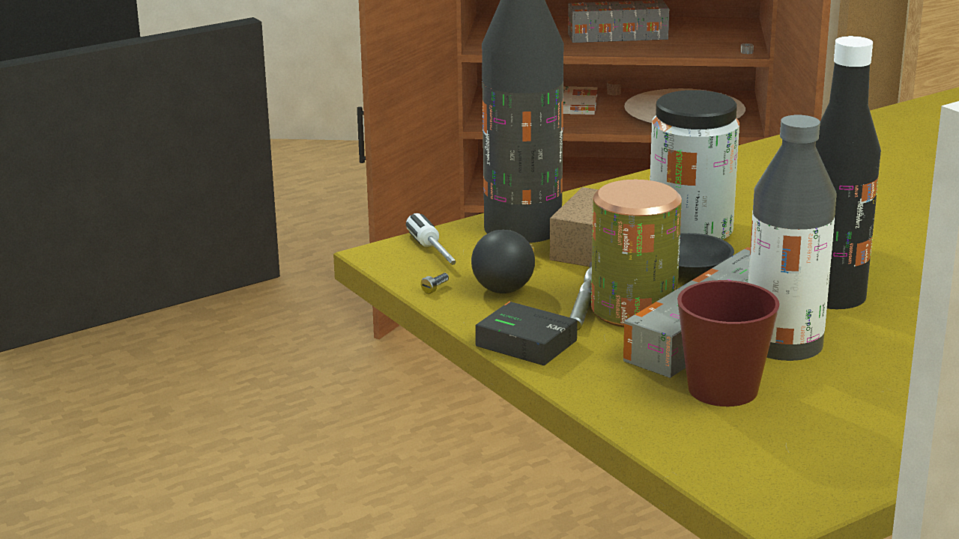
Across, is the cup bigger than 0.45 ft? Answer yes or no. No
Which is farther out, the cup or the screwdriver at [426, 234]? screwdriver
